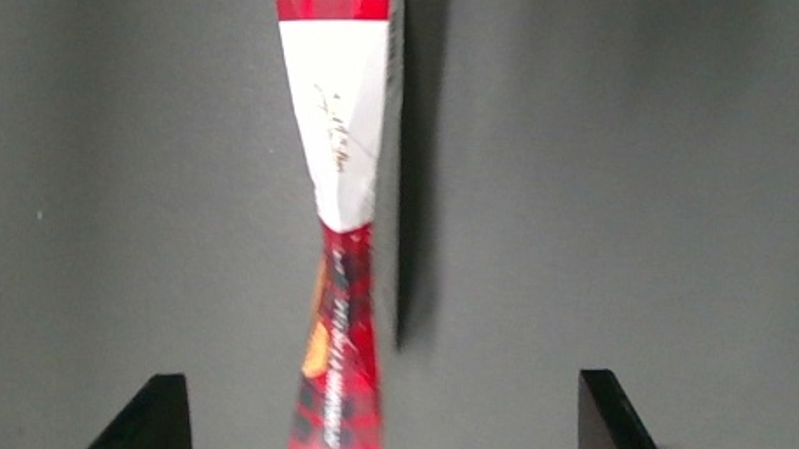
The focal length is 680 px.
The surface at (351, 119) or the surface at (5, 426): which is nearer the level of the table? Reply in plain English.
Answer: Of the surface at (351, 119) and the surface at (5, 426), the surface at (5, 426) is lower.
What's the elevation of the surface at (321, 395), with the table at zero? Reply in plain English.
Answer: Relative to the table, the height of the surface at (321, 395) is 4.1 inches.
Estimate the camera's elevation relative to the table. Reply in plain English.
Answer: The camera is 13.2 inches above the table.
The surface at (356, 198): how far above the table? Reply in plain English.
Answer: Relative to the table, the height of the surface at (356, 198) is 4.1 inches.
